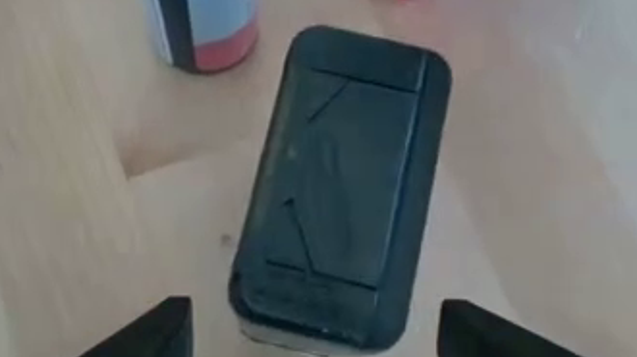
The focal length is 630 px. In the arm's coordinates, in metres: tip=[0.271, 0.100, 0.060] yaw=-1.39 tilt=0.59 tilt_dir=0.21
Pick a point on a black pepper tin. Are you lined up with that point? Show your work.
Black pepper tin: pixel (338, 209)
Going straight down, the gripper lands at: (324, 326)
Gap right in the image ≈ 0.003 m
Gap up in the image ≈ 0.020 m
Image right, in the arm's axes = (cos(yaw), sin(yaw)) = (cos(-1.39), sin(-1.39)) = (0.180, -0.984)
Image up, in the arm's axes = (-sin(yaw), cos(yaw)) = (0.984, 0.180)
Move = gap right × image right + gap up × image up = 0.003 × (0.180, -0.984) + 0.020 × (0.984, 0.180) = (0.020, 0.001) m
Goal = tip + move = (0.271, 0.100) + (0.020, 0.001) = (0.291, 0.101) m
Distance to move = √(0.020² + 0.001²) = 0.02002 m
Lined up (within 0.02 m)? 0.02002 ≥ 0.02, so no
